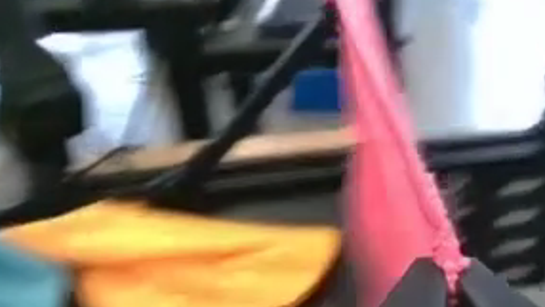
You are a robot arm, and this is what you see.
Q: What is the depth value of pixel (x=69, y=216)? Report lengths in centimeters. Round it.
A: 64
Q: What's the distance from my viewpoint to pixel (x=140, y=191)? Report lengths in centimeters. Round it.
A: 70
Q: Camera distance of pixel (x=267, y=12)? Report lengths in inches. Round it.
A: 43
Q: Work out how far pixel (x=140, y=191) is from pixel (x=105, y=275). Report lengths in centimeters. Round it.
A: 13
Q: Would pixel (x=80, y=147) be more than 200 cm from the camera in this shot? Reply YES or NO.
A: NO
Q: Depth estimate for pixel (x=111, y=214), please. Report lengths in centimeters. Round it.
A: 64
